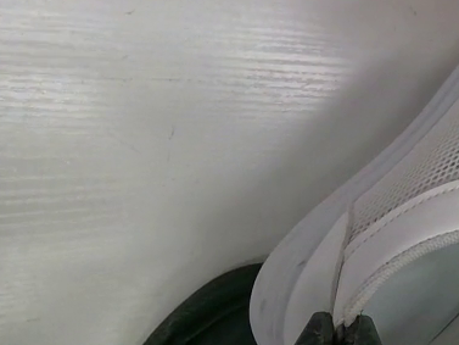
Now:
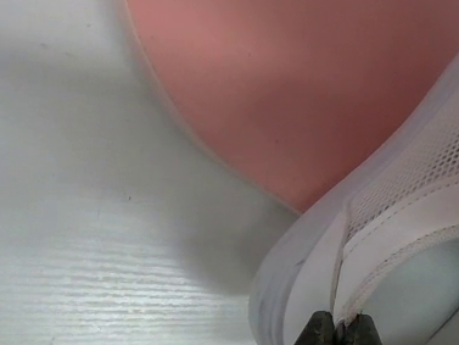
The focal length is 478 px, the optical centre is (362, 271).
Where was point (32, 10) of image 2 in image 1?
out of view
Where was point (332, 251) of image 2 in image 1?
moved
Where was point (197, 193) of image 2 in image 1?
out of view
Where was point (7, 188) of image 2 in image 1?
[343, 6]
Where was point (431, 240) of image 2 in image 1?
moved
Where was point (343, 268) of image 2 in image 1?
moved
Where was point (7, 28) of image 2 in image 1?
out of view
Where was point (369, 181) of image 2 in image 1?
moved
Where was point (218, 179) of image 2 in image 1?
out of view
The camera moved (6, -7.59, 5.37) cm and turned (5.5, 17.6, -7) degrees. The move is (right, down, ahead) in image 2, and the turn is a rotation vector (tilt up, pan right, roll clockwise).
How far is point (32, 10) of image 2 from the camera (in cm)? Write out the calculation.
Same point in image 1: out of view, so can't triangulate
Estimated depth ~ 15.1 cm
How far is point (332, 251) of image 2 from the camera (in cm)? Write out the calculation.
Same point in image 1: it moved, so can't triangulate
Estimated depth ~ 13.8 cm
